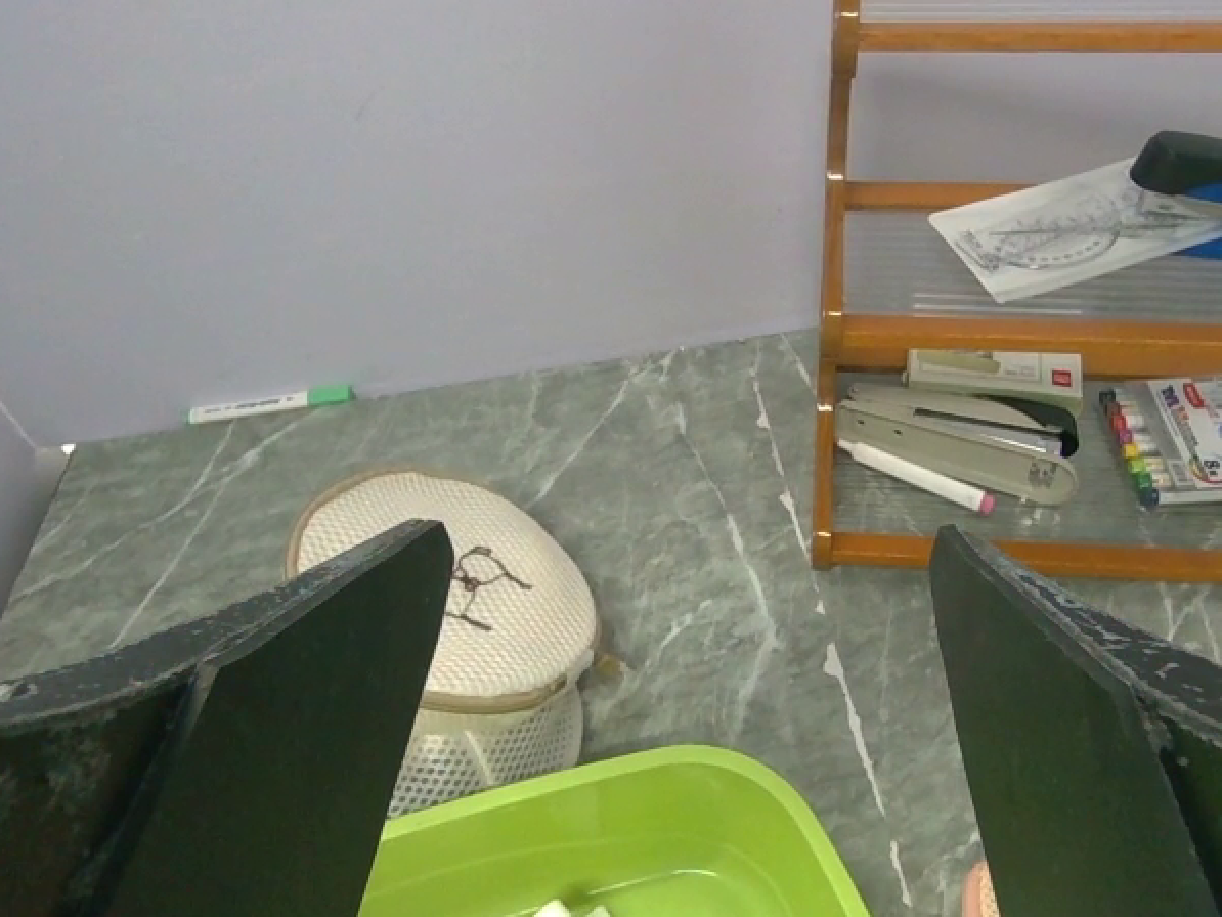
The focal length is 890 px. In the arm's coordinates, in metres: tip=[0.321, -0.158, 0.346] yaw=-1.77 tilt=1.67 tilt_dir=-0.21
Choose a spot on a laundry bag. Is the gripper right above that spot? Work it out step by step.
Laundry bag: pixel (500, 705)
Spot straight below the gripper: below the image
Error right in the image ≈ -0.108 m
Error up in the image ≈ 0.102 m
Image right, in the arm's axes = (cos(yaw), sin(yaw)) = (cos(-1.77), sin(-1.77)) = (-0.198, -0.980)
Image up, in the arm's axes = (-sin(yaw), cos(yaw)) = (0.980, -0.198)
Move = error right × image right + error up × image up = -0.108 × (-0.198, -0.980) + 0.102 × (0.980, -0.198) = (0.121, 0.086) m
New position = tip + move = (0.321, -0.158) + (0.121, 0.086) = (0.442, -0.072) m
Distance to move = √(0.121² + 0.086²) = 0.148 m
Lined up (within 0.02 m)? 0.148 ≥ 0.02, so no
